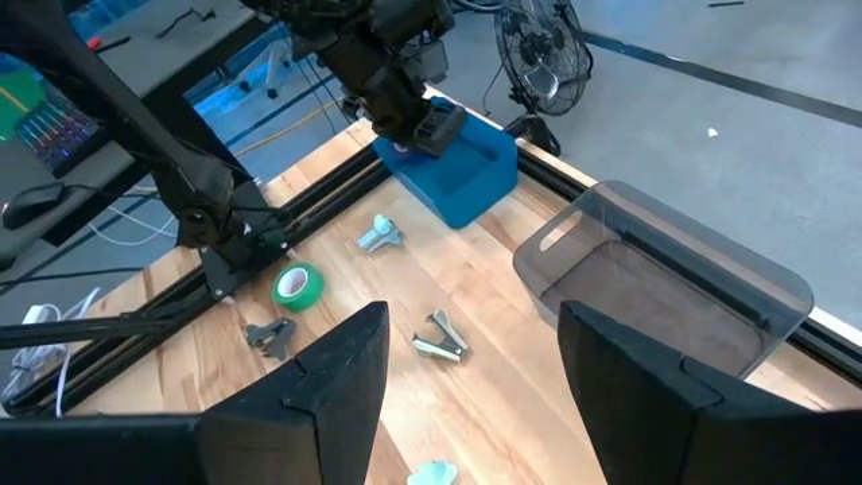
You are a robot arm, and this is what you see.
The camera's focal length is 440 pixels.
Moving the grey bin seen at (621, 256) over to the blue bin seen at (480, 179) requires a horizontal shift in the frame to the left.
The tape roll is the target; the vertical direction the blue bin seen at (480, 179) needs to travel in the image is down.
Taking the grey bin seen at (621, 256) as reference, the tape roll appears on the left side in the photo.
the on-screen vertical direction for getting the blue bin seen at (480, 179) to the grey bin seen at (621, 256) is down
